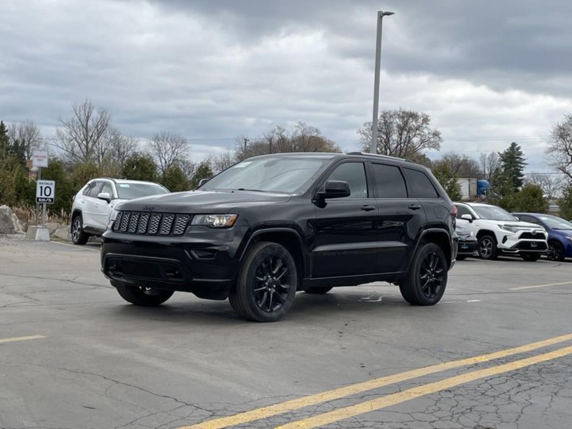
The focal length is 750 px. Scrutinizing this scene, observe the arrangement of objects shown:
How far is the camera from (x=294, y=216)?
7754mm

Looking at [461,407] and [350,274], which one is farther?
[350,274]

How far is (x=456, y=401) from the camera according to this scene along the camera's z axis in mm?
4977

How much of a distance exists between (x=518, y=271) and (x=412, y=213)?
8.66 m

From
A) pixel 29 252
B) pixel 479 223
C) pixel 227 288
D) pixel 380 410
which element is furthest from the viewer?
pixel 479 223

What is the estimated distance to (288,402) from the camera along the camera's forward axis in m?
4.77

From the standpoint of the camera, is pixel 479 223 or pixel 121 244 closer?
pixel 121 244

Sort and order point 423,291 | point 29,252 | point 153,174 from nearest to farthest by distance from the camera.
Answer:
point 423,291 < point 29,252 < point 153,174

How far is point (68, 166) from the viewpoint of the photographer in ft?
257

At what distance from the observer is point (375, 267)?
867 centimetres

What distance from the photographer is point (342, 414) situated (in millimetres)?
4562

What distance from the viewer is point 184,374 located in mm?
5340

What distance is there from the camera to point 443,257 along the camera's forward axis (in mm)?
9727

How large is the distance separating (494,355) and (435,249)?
126 inches

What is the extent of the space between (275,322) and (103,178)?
1260 cm

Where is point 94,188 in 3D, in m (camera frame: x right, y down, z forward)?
(-4.93, -0.66, 19.23)

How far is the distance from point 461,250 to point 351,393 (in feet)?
53.1

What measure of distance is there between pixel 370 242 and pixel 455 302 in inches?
85.3

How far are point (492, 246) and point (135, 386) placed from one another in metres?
18.3

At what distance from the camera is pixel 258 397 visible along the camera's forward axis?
4848 mm

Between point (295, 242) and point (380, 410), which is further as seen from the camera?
point (295, 242)

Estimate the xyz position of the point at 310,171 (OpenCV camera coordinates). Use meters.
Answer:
(0.28, -0.49, 8.43)

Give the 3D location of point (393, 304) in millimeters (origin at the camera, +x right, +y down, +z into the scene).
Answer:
(1367, 1156, 9570)
